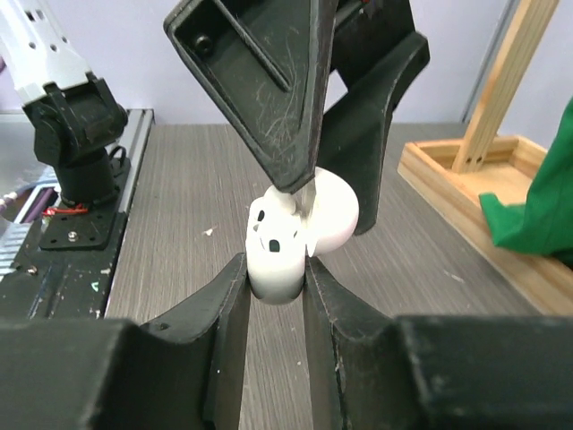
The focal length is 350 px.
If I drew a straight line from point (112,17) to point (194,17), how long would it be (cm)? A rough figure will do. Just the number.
60

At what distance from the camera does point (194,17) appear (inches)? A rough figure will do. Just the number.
5

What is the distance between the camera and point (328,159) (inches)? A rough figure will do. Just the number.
8

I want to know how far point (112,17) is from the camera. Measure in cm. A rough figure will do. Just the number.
60

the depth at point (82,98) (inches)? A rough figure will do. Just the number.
14

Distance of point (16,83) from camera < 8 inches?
no

